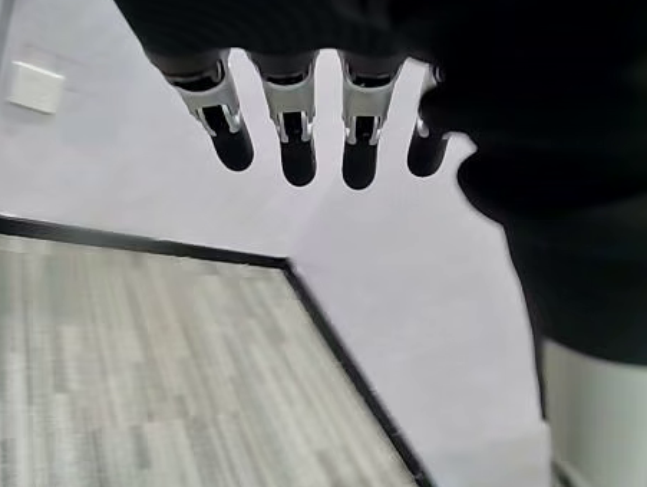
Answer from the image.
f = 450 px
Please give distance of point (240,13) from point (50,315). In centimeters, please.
Approximately 88.3 centimeters.
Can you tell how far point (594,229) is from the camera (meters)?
Approximately 0.076 meters.
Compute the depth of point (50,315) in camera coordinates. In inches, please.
Approximately 32.0 inches.
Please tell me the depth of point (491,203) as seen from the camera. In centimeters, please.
Approximately 8.7 centimeters.
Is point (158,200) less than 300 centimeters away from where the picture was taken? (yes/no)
Yes.
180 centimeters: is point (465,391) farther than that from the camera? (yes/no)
No.
